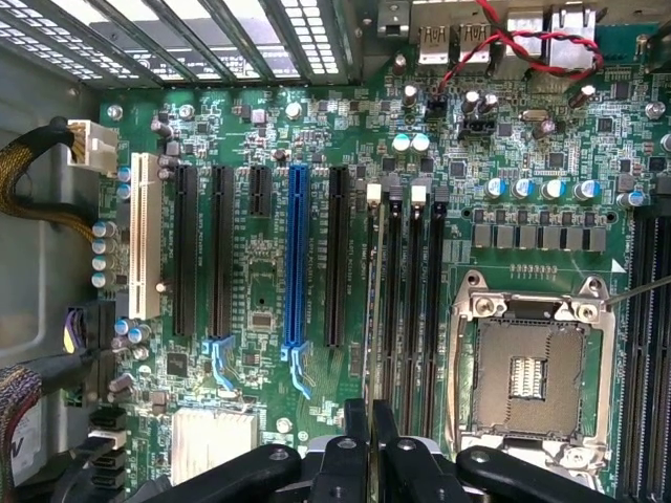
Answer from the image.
The empty processor socket is approximately 4.9 centimeters in width.
From where the picture was taken, the ram is about 20.8 centimeters away.
